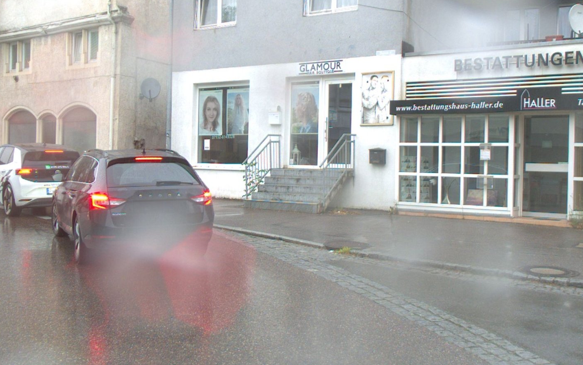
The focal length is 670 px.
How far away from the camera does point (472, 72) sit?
602 inches

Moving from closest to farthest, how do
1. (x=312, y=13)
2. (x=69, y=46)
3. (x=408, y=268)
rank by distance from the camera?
(x=408, y=268), (x=312, y=13), (x=69, y=46)

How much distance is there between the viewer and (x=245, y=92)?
19.1 m

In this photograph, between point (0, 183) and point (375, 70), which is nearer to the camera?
point (0, 183)

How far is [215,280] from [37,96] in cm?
1870

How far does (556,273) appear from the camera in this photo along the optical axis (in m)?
8.69

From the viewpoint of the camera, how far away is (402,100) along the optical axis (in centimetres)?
1617

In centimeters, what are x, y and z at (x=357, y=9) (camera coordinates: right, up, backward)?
(169, 420, -1694)

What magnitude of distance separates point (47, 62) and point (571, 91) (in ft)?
59.6

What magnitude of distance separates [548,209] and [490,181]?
3494 mm

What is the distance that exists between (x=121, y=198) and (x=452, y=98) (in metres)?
9.46

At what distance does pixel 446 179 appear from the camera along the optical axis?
1713 cm

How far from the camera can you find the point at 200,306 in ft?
27.3

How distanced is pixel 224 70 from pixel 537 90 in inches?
350

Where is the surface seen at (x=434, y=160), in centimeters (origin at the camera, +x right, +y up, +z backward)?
(347, 52, -1619)

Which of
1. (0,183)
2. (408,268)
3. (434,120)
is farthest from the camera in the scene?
(434,120)

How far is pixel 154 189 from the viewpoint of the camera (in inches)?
331

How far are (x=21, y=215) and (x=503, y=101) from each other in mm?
10703

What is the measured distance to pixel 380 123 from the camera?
16474mm

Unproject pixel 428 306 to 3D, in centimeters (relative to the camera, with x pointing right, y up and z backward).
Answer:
(140, -121, -687)

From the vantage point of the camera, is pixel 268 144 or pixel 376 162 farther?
pixel 268 144

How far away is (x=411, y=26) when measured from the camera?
648 inches

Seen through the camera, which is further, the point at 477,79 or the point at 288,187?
the point at 288,187
